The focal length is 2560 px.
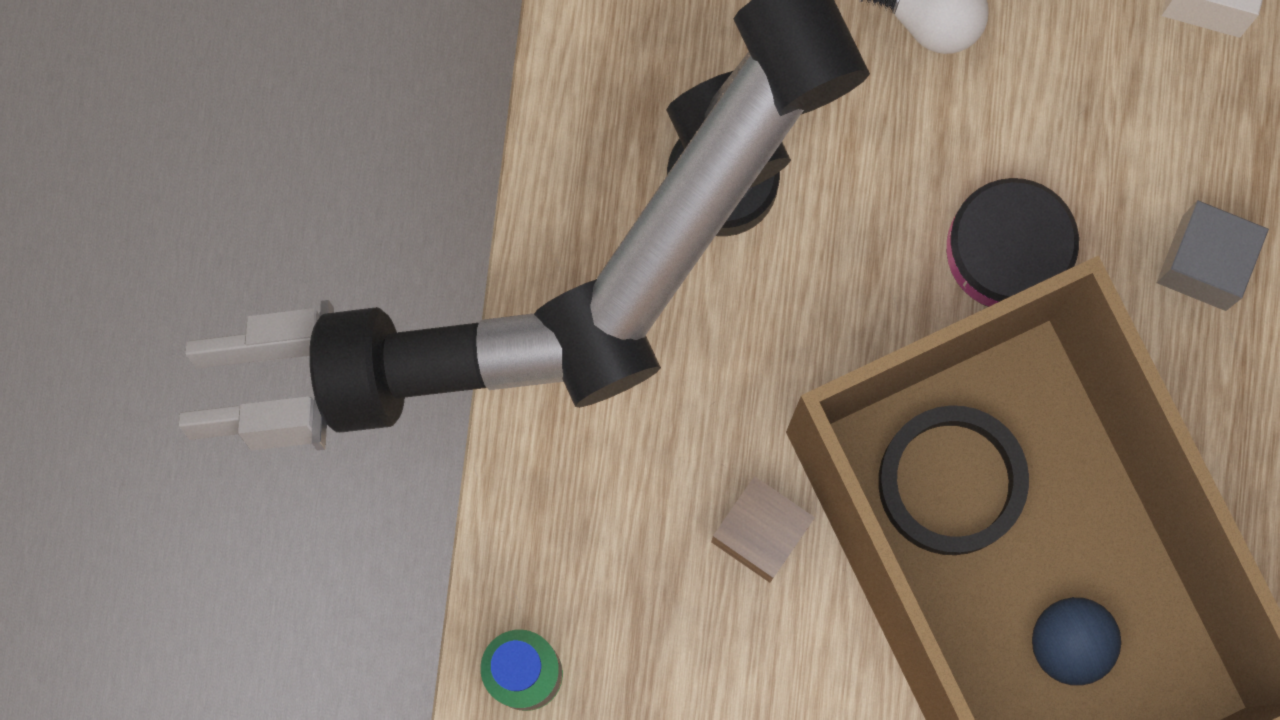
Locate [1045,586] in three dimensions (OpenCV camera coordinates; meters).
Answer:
(0.267, 0.149, 1.683)

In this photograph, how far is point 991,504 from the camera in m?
1.69

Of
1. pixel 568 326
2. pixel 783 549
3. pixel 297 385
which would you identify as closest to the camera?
pixel 568 326

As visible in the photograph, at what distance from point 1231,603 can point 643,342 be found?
400mm

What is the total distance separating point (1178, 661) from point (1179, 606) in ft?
0.12

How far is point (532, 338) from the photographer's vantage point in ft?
5.07

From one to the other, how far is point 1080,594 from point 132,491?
3.505 feet

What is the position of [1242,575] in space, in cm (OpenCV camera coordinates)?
(36.0, 12.9, 152.8)

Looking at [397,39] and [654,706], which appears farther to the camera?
[397,39]

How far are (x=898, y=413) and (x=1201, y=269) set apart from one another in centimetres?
21.9

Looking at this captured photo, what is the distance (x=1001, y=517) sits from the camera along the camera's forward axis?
5.467ft

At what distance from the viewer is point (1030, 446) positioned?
1.70m

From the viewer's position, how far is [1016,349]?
170.8 centimetres

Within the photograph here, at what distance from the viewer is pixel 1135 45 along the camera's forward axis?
5.722ft

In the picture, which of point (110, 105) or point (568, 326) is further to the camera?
point (110, 105)

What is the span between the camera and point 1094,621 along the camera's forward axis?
1627 mm

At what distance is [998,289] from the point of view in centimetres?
168.2
